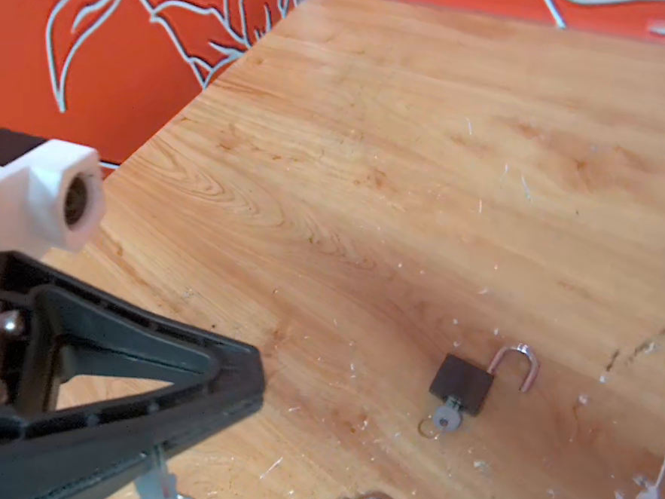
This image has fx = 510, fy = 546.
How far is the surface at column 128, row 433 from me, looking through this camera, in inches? 4.3in.
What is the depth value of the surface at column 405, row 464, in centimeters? 34.0cm.
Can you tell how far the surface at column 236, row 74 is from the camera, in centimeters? 65.7cm.
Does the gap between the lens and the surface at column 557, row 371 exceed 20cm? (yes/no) Yes.
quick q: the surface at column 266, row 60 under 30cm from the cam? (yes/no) No.
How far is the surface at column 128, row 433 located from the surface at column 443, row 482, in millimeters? 268mm.
